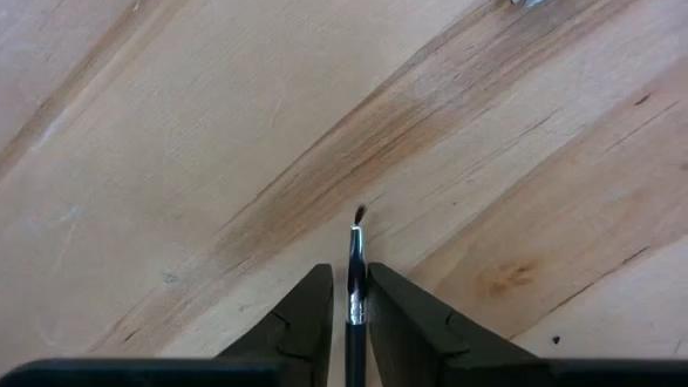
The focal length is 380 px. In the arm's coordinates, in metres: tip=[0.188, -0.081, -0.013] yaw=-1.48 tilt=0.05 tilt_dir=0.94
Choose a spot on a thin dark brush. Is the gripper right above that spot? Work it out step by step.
Thin dark brush: pixel (355, 289)
Spot straight below the gripper: (350, 275)
Offset right in the image ≈ 0.002 m
Offset up in the image ≈ -0.004 m
Image right, in the arm's axes = (cos(yaw), sin(yaw)) = (cos(-1.48), sin(-1.48)) = (0.091, -0.996)
Image up, in the arm's axes = (-sin(yaw), cos(yaw)) = (0.996, 0.091)
Move = offset right * image right + offset up * image up = 0.002 * (0.091, -0.996) + (-0.004) * (0.996, 0.091) = (-0.004, -0.002) m
Target = tip + move = (0.188, -0.081) + (-0.004, -0.002) = (0.184, -0.083) m
Distance to move = sqrt((-0.004)^2 + (-0.002)^2) = 0.004 m
Lined up (within 0.02 m)? 0.004 < 0.02, so yes
